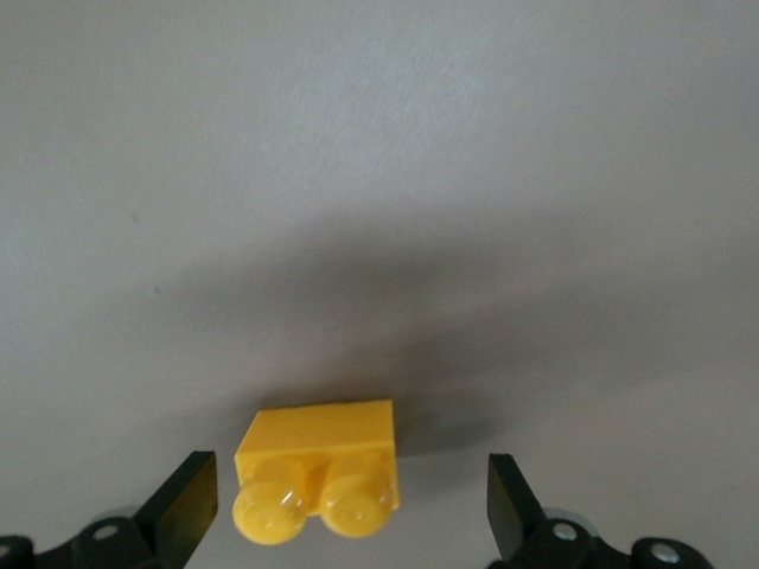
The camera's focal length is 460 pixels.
[request] how far left or right do the fingers have to go to be in line with the yellow block
(in millimetres) Answer in JSON. Positive means right.
[reply] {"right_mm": -16}
[request] What's the approach-axis offset to the yellow block from the fingertips, in millimetres? Answer in JSON.
[reply] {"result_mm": 12}
